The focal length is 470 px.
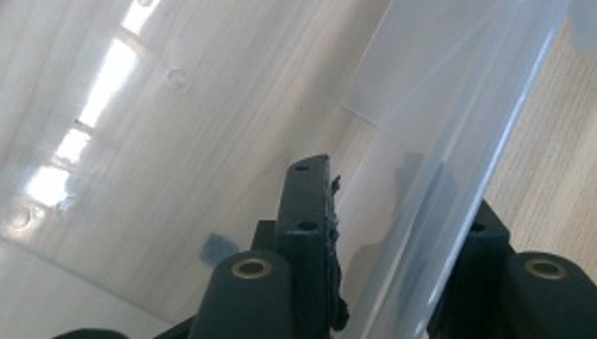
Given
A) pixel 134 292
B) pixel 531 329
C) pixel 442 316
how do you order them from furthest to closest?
pixel 134 292 → pixel 442 316 → pixel 531 329

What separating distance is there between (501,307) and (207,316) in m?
0.05

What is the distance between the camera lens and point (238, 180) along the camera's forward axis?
6.39 inches

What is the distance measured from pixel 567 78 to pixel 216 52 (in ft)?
0.44

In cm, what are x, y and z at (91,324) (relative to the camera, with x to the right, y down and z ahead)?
(-6.6, 5.0, 15.3)

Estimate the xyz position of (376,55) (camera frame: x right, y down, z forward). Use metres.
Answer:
(0.029, -0.042, 0.173)

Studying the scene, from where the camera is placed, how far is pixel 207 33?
17.0cm

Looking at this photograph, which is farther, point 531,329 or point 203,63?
point 203,63

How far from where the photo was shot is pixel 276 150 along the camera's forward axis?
16.5 centimetres

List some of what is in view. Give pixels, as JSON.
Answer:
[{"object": "box wall", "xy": [440, 106]}]

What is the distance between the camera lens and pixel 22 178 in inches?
6.25

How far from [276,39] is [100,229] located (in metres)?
0.09

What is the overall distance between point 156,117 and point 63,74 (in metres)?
0.03

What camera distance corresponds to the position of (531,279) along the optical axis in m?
0.07

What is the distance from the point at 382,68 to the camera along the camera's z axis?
0.564 ft

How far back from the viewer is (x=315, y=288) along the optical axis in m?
0.08

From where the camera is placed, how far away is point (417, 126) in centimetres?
16.9
